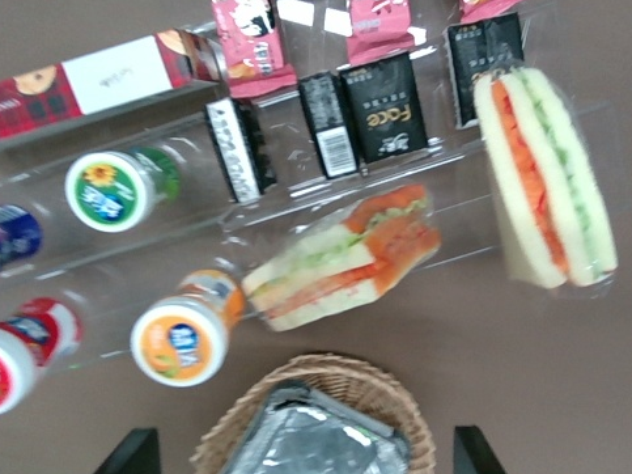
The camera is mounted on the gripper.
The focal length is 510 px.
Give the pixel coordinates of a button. I can't spot any button.
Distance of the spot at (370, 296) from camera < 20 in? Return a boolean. true
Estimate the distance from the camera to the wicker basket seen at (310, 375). About 19.8 in from the camera.
